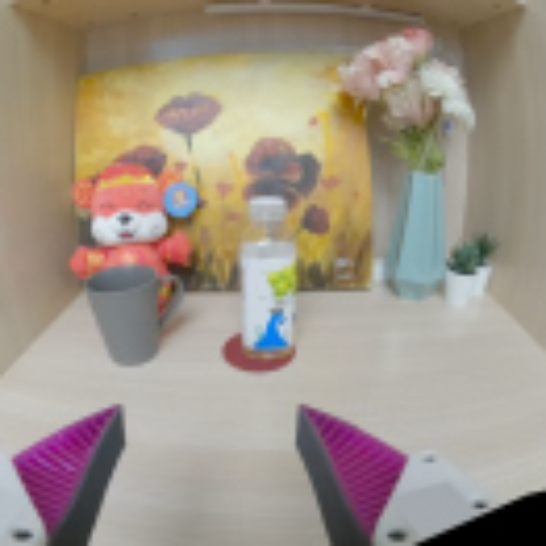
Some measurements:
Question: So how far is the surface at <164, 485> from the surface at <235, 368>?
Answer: ~18 cm

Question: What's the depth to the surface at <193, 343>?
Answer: ~46 cm

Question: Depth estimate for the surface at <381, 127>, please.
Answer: ~61 cm

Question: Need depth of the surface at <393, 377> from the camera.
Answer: ~39 cm

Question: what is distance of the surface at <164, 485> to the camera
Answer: ~25 cm

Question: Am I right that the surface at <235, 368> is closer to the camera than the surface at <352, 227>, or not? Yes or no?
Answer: yes

